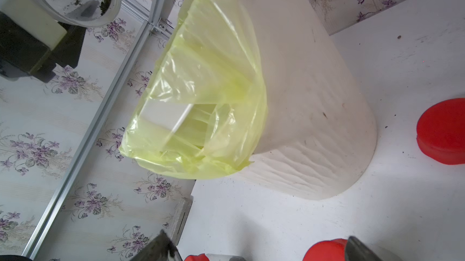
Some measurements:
Sideways and up-down adjustment to point the claw at the loose red cap @ <460, 131>?
=> 22.6 centimeters to the right, 0.9 centimeters up
I need the approach-axis distance from the fingertips to the loose red cap @ <460, 131>.
=> Approximately 12.4 centimeters
